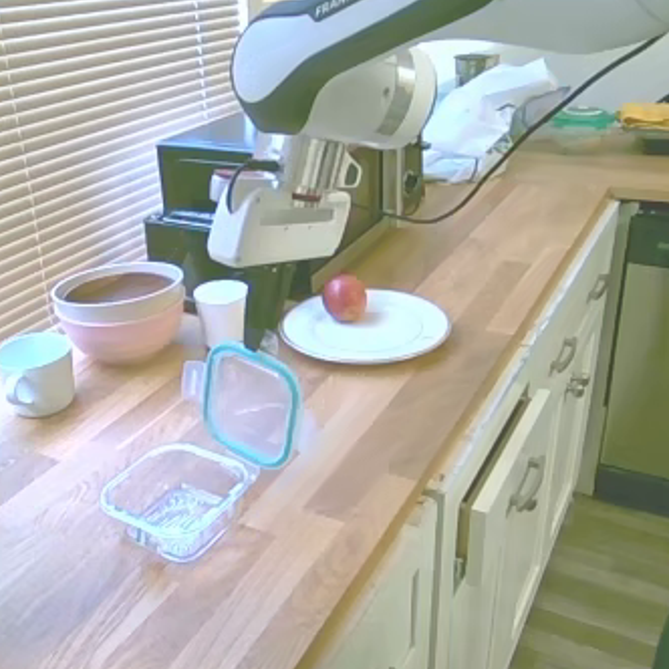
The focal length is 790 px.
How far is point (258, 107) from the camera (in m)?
0.614
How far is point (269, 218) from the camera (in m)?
0.742
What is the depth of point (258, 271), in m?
0.797
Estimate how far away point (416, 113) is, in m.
0.657
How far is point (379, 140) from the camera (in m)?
0.669
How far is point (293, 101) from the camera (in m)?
0.596
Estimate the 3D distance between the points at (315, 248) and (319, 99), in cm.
24.2
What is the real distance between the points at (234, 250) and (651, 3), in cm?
37.8
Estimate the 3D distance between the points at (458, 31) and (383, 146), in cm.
18.0
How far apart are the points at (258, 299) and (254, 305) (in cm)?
0.9
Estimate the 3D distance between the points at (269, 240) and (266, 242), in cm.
0.3
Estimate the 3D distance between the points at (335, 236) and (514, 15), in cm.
38.9
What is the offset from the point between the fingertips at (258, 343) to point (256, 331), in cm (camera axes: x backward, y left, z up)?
1.4, 0.2, 1.3
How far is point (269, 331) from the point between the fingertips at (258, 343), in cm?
2.1
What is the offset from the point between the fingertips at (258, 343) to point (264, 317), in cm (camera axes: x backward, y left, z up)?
2.7, -0.6, 2.7
